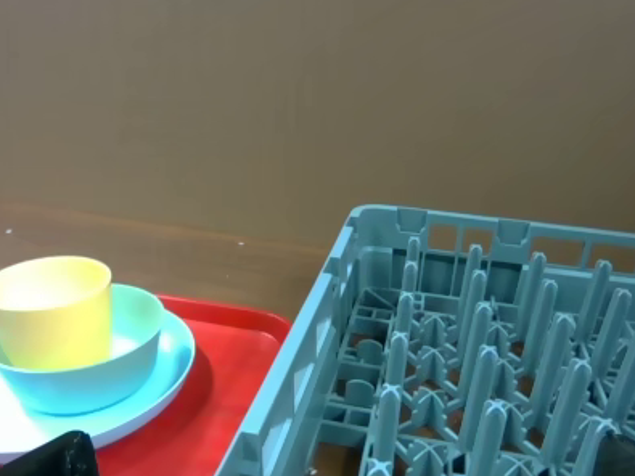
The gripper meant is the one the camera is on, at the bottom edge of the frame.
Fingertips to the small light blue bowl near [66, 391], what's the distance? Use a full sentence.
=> The small light blue bowl near [66, 391] lies roughly 29.4 cm from the fingertips.
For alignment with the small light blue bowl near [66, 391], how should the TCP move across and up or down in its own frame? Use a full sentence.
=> The in-plane displacement from the gripper axis to the small light blue bowl near [66, 391] amounts to 17.7 cm left and 13.6 cm down.
